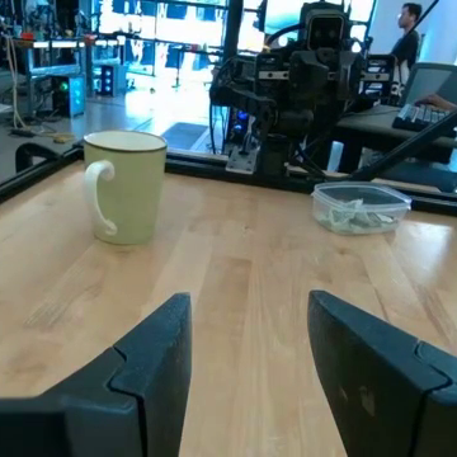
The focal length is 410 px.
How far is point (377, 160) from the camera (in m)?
0.712
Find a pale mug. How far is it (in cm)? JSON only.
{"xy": [125, 154], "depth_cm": 43.4}
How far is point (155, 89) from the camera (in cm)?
487.0
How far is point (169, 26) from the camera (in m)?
4.483
